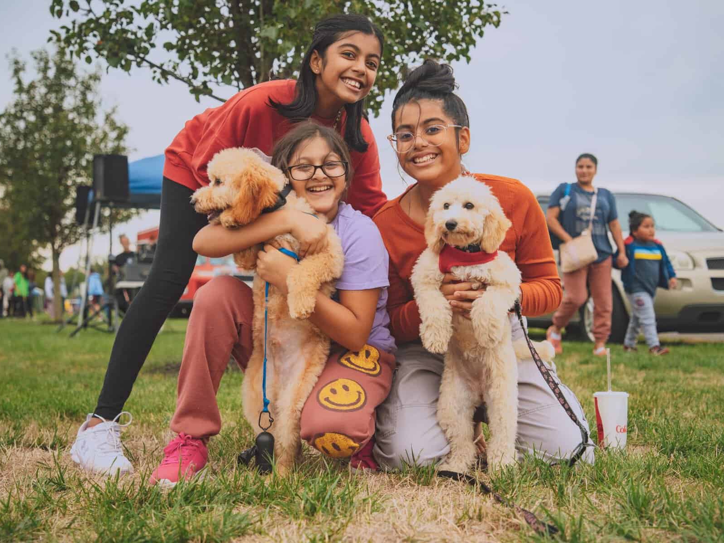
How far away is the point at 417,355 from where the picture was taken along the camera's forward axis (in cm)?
287

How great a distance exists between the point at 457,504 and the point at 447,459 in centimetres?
49

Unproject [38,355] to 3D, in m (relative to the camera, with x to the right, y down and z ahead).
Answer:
(-3.96, 1.03, 7.83)

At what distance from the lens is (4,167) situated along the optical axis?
19.9 metres

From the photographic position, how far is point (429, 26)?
522 cm

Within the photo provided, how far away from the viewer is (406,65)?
4960mm

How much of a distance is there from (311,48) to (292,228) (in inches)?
37.0

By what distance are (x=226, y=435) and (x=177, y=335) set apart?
9.55 metres

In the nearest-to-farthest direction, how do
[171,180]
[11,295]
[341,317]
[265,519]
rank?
1. [265,519]
2. [341,317]
3. [171,180]
4. [11,295]

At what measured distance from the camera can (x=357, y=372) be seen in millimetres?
2501

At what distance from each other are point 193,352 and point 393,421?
0.87 meters

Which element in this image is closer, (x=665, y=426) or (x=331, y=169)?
(x=331, y=169)

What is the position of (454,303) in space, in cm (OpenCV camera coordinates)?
(36, 12, 244)

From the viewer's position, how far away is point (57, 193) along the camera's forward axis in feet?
63.6

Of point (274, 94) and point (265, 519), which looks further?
point (274, 94)

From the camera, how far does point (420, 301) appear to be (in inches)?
97.9

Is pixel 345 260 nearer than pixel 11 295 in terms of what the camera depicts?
Yes

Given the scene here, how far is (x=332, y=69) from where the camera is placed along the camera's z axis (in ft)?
8.86

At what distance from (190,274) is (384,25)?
3.15 metres

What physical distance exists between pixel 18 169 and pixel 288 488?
20659 mm

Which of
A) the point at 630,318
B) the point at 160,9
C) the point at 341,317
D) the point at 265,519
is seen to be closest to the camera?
the point at 265,519

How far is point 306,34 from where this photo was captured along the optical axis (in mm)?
4686

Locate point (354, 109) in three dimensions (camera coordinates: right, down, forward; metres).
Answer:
(-0.04, -0.74, 2.91)
